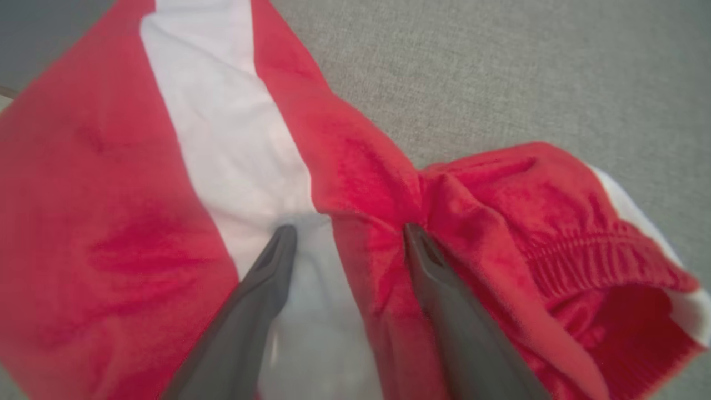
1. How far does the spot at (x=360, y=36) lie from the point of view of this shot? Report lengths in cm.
That's 13.4 cm.
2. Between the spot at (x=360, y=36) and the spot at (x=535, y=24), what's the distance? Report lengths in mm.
It comes to 102 mm.
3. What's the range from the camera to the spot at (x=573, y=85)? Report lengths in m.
Depth: 0.140 m.
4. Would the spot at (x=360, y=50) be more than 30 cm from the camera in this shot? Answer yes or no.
No.
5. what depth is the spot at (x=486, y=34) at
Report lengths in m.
It's about 0.143 m away.
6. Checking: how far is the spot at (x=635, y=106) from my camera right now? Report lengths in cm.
I'd say 14.3 cm.
